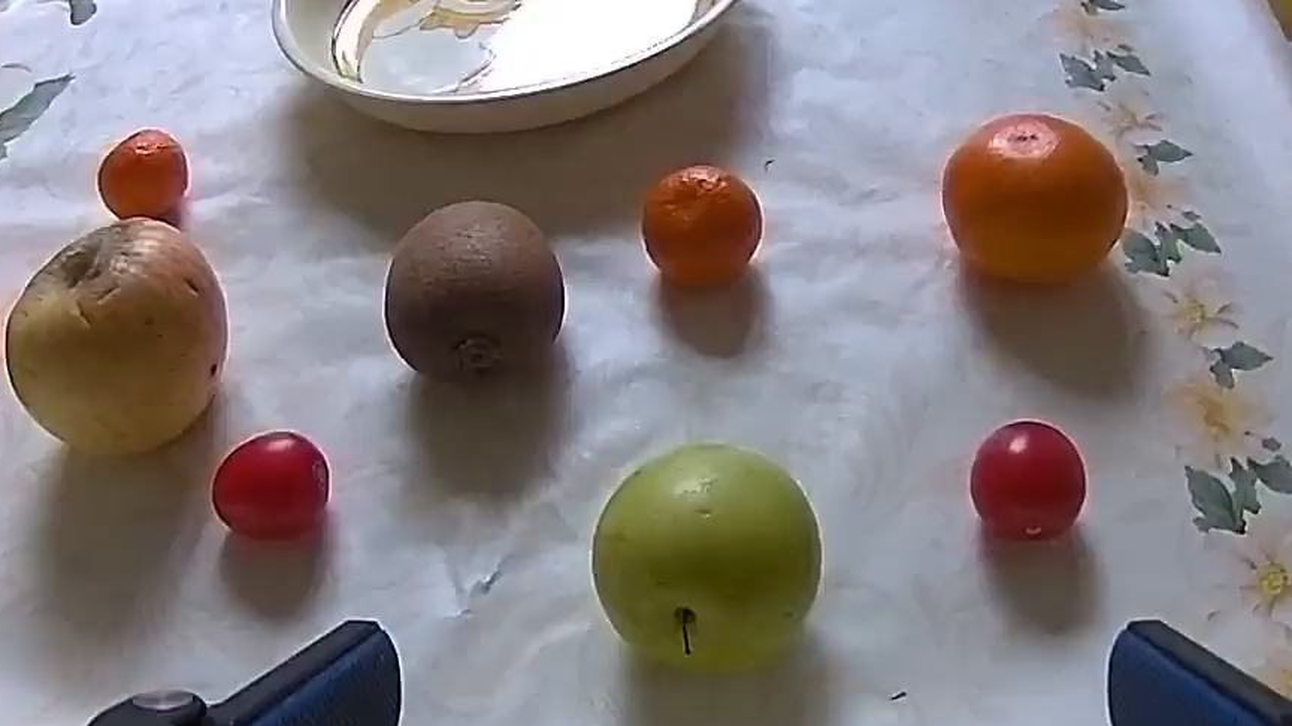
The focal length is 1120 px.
**Question:** Return the name of the smaller real object: the red cherry tomato @ (x=1025, y=471) or the larger orange @ (x=1032, y=188).
**Answer:** the red cherry tomato

**Question:** which way does the larger orange @ (x=1032, y=188) move in the image to get to the red cherry tomato @ (x=1025, y=471), up or down?
**Answer:** down

**Question:** Which way must the larger orange @ (x=1032, y=188) move to be centred horizontally in the photo, right or left?
**Answer:** left

